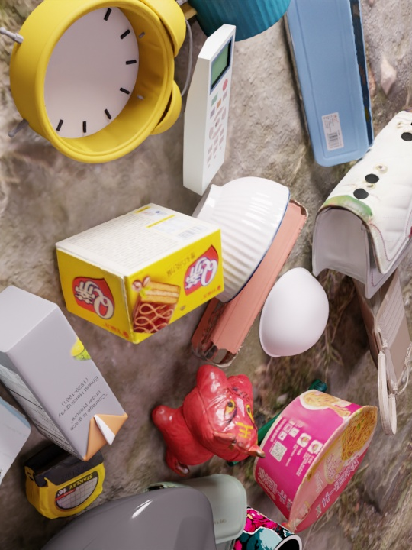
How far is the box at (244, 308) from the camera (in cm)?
71.3
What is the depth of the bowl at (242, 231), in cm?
62.4
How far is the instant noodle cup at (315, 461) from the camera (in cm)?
86.5
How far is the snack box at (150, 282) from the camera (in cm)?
55.6
